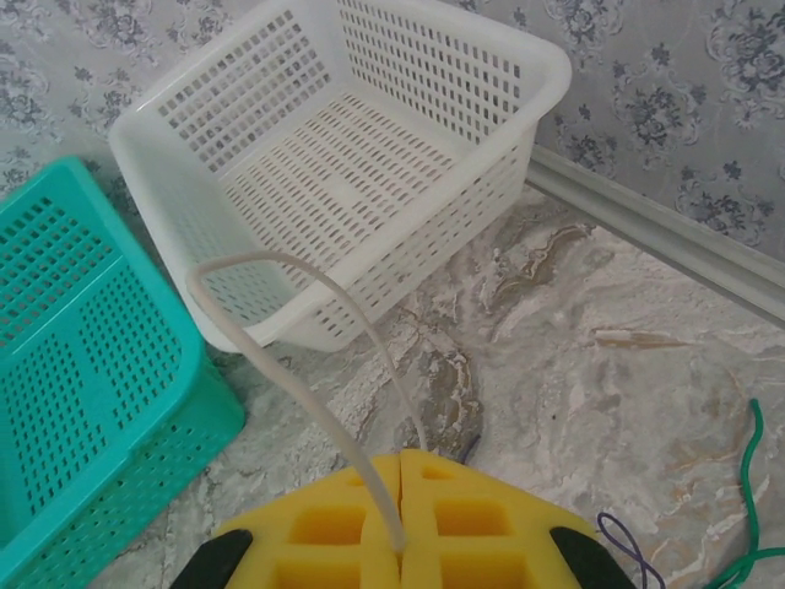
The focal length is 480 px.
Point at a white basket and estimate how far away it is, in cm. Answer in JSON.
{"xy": [350, 135], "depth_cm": 47.6}
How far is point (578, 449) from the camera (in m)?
0.264
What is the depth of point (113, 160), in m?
0.485
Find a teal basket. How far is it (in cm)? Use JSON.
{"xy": [118, 408], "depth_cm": 39.6}
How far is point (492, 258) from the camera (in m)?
0.348
